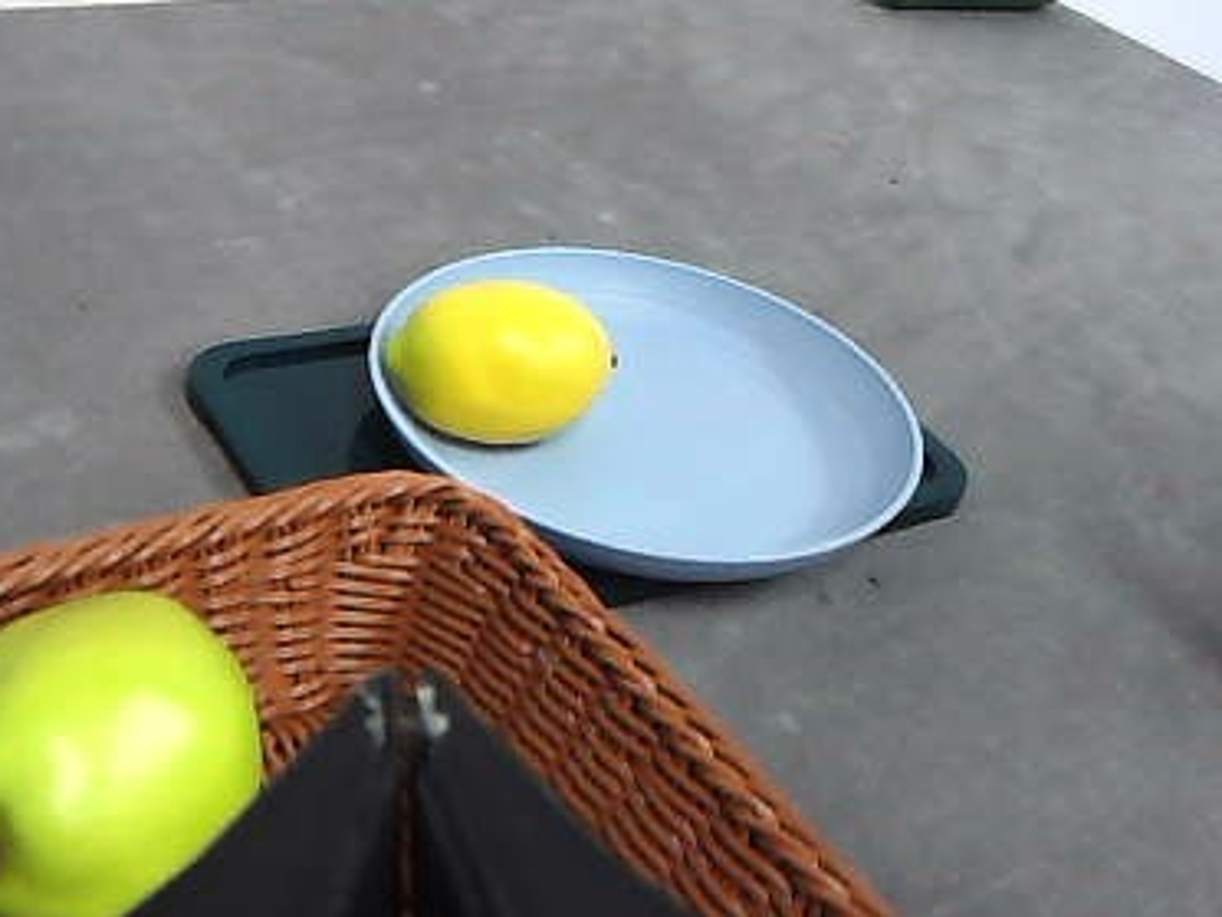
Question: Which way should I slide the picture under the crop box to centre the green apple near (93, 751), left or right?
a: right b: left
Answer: a

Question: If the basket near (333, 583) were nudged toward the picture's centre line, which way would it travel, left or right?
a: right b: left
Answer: a

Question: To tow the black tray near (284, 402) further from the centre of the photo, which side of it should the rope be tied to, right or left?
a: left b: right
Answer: a

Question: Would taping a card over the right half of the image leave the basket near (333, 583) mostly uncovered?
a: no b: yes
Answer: b

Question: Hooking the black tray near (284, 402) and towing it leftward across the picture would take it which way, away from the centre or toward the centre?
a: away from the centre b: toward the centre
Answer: a

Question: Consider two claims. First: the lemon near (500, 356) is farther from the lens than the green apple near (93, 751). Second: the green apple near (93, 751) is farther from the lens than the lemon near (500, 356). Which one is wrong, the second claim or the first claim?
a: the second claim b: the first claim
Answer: a

